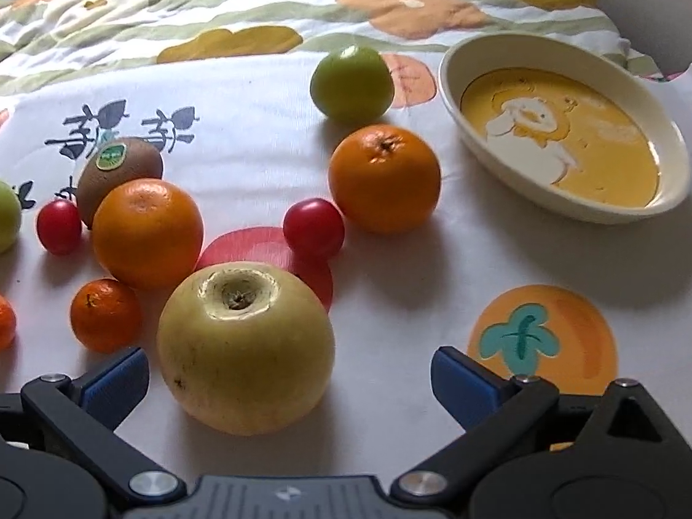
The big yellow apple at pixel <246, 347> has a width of 7cm.
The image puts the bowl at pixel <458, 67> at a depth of 30cm.
